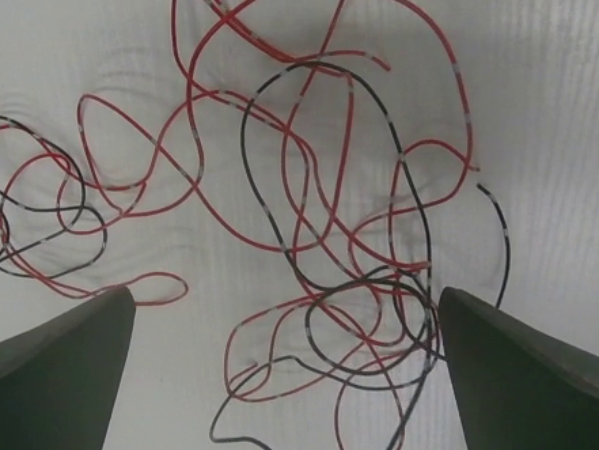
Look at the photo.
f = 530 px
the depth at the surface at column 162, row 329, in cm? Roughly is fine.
26 cm.
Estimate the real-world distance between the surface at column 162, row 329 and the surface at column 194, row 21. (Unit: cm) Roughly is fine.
14 cm.
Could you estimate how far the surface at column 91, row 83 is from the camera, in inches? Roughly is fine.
8 in.
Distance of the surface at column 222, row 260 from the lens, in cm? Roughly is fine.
23 cm.
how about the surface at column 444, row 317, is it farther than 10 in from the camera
No.
